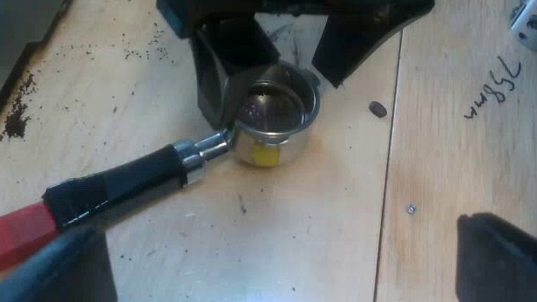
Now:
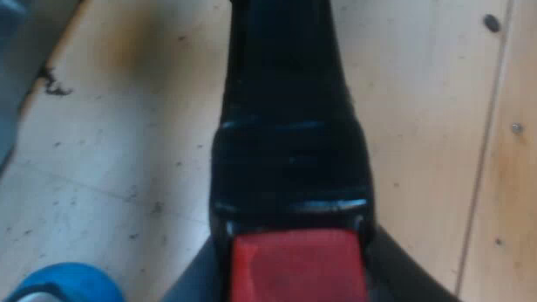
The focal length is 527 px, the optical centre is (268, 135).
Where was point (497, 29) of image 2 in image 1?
[383, 114]
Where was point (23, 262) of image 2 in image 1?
out of view
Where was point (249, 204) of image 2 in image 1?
moved
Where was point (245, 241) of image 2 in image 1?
moved
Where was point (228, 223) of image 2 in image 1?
moved
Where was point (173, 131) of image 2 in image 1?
hidden
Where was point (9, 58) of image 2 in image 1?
out of view
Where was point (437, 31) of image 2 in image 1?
[323, 127]
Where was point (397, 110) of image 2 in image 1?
[290, 211]
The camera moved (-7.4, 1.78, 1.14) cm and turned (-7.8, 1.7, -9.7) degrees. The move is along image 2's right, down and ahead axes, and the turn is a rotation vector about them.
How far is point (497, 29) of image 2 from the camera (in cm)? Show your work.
Same point in image 1: (383, 114)
Lens distortion: small
With the camera's turn undone = (383, 114) rotated by (7.8, -1.7, 9.7) degrees = (376, 61)
Parallax in x = 376 - 497 = -121 px
Pixels from centre = 376 - 268 = 108 px
Depth = (focal length * move right - pixels from centre * move ahead) / parallax = (527 * (-7.4) - 108 * 1.14) / (-121) = (-3899.8 - 123.12) / (-121) = -4022.92 / (-121) = 33.2 cm
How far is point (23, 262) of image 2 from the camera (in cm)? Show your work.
Same point in image 1: out of view, so can't triangulate
Depth by eye ≈ 24.0 cm
